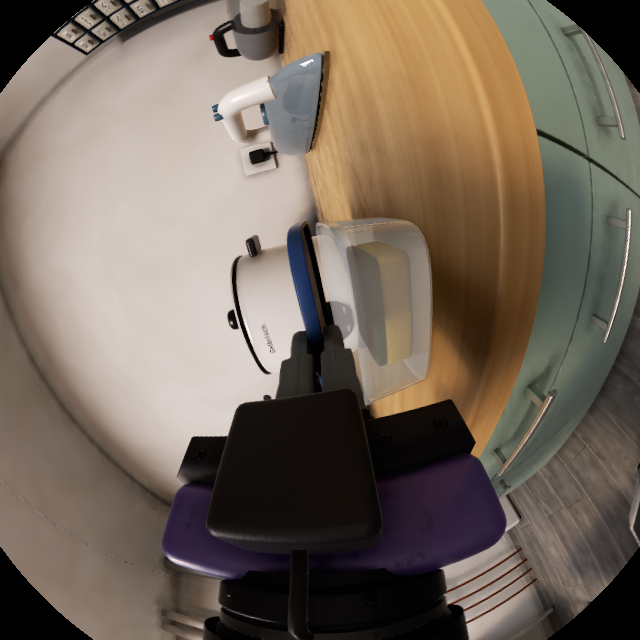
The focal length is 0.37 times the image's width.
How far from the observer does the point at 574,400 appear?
0.279 m

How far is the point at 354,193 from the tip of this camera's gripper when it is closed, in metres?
0.186

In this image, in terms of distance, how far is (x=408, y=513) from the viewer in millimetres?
39

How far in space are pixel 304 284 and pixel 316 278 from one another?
126mm

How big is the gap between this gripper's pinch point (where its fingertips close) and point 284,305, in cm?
20.1

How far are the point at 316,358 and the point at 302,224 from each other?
0.284 ft

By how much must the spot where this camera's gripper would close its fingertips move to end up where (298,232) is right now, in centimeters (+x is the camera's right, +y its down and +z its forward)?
(-1.2, -6.7, -3.0)

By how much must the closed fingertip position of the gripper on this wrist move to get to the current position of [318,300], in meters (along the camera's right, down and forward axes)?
(-0.001, -0.037, 0.078)

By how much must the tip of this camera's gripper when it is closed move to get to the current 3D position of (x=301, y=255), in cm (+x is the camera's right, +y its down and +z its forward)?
(-1.0, -5.1, -3.6)

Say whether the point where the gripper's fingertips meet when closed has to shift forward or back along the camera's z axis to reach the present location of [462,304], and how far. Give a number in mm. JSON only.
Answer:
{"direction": "back", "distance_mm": 45}

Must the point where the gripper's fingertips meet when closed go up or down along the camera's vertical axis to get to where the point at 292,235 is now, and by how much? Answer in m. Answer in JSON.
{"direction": "up", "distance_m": 0.064}

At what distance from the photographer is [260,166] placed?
20.40 inches

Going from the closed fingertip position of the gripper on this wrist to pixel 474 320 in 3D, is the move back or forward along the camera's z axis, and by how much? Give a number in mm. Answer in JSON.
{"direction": "back", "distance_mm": 53}

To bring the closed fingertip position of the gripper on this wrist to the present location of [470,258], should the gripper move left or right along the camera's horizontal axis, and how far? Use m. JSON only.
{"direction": "right", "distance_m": 0.073}

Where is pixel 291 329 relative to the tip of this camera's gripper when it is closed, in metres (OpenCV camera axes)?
(-0.043, -0.003, 0.201)

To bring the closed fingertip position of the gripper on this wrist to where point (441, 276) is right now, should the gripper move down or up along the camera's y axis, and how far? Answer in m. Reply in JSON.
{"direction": "up", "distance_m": 0.043}

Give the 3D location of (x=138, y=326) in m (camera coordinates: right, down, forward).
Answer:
(-0.641, 0.023, 0.663)

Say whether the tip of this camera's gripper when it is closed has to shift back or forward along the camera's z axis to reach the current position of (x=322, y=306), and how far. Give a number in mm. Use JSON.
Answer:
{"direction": "forward", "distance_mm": 104}

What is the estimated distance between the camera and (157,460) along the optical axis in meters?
1.009
